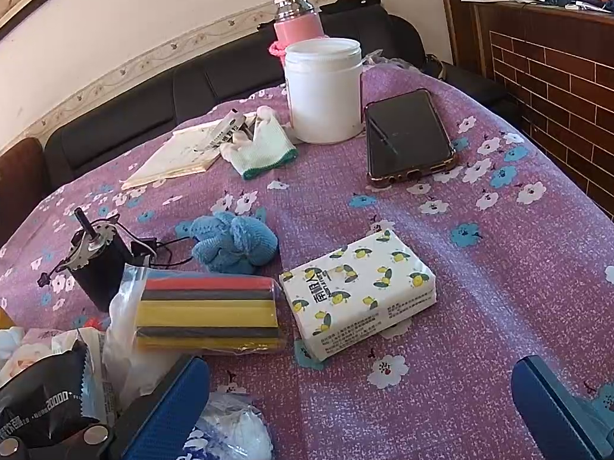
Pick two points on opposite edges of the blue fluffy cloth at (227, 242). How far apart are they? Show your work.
True span ≈ 5.5 cm
Edges: (196, 240), (277, 246)
Span in pixels = sqrt((277 - 196)^2 + (246 - 240)^2) = 81 px
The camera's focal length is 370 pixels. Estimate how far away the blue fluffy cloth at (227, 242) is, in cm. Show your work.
Depth = focal length * true span / span in pixels = 370 * 5.5 / 81 = 25.1 cm
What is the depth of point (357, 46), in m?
0.34
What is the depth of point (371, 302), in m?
0.18
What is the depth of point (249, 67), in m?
1.34
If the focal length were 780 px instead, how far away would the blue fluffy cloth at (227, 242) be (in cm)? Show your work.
Depth = focal length * true span / span in pixels = 780 * 5.5 / 81 = 53.0 cm
